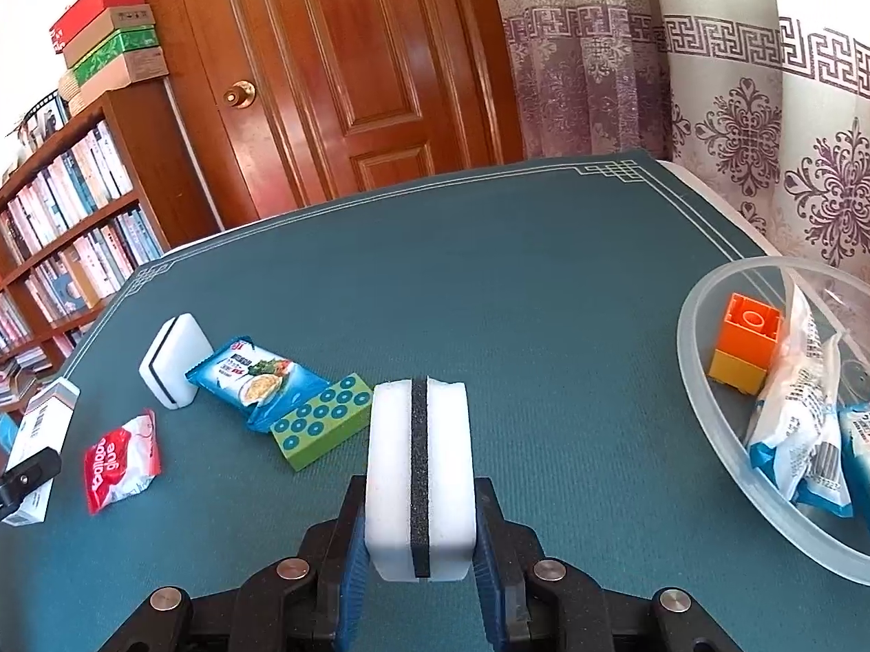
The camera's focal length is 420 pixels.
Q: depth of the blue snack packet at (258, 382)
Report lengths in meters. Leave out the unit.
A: 0.25
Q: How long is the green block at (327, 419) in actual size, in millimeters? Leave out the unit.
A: 59
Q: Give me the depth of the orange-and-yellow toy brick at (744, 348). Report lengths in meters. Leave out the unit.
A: 0.17
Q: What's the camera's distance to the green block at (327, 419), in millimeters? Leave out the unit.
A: 225
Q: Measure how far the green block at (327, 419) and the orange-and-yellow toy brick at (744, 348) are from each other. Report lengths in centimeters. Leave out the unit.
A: 22
